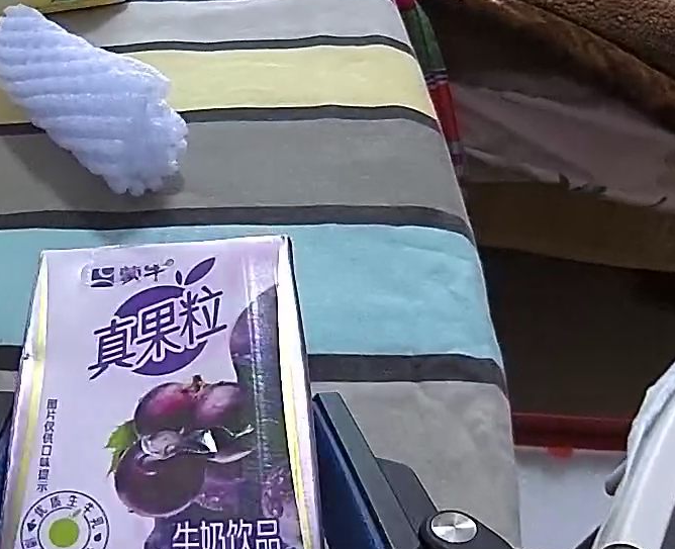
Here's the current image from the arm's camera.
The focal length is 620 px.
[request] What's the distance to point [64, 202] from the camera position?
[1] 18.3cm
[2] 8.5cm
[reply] 1
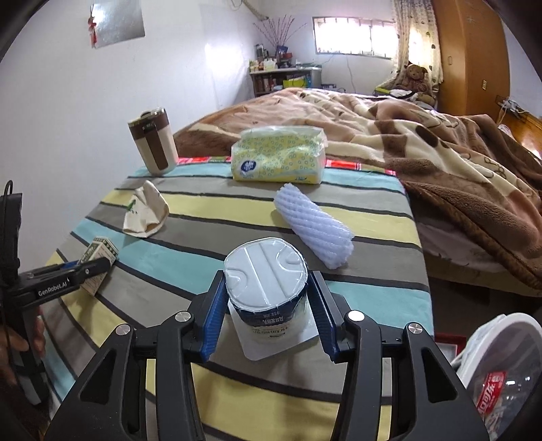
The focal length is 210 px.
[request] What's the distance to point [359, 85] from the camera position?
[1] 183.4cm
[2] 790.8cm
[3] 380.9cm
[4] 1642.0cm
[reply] 1
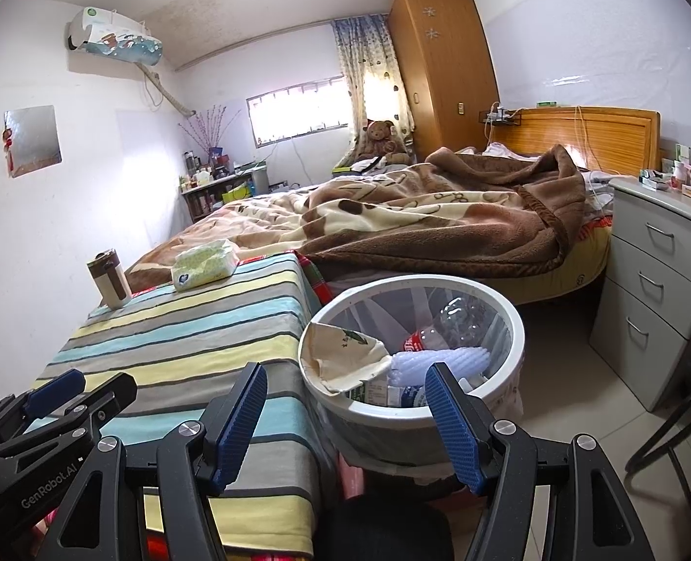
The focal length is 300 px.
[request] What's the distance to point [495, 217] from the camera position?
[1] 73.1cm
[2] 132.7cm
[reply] 1
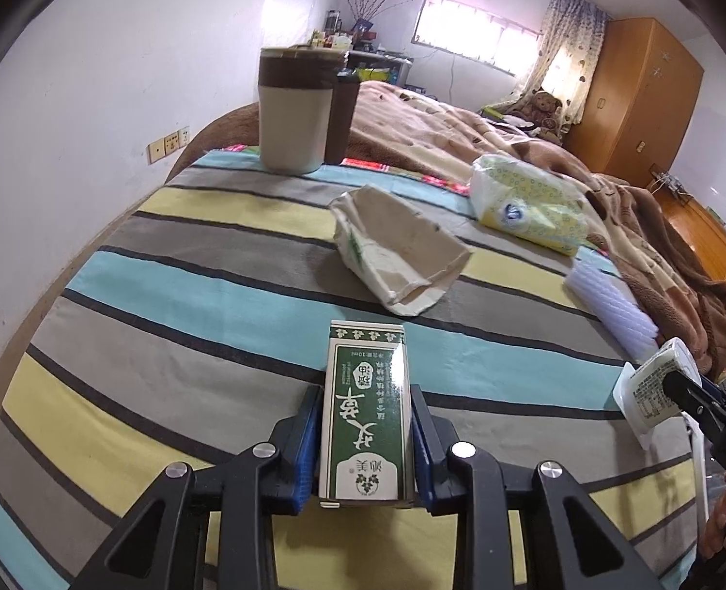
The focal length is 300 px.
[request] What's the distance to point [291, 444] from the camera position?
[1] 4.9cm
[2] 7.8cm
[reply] 2
